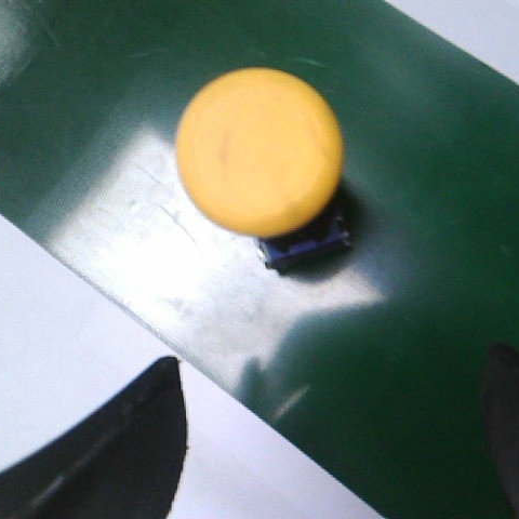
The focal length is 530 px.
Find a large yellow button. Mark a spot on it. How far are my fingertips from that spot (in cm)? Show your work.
Where the fingertips would meet: at (342, 393), depth ~ 11.7 cm
Large yellow button: at (260, 140), depth ~ 12.1 cm
Ahead = object depth - fingertip depth = 12.1 - 11.7 = 0.4 cm
Right of the fingertips ~ -1.9 cm
Down from the fingertips ~ -5.6 cm
Straight-line distance = sqrt(ahead**2 + right**2 + down**2) = sqrt(0.4**2 + (-1.9)**2 + (-5.6)**2) = 5.9 cm
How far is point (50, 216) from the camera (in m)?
0.194
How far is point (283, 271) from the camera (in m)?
0.187
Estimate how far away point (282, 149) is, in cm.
12.0
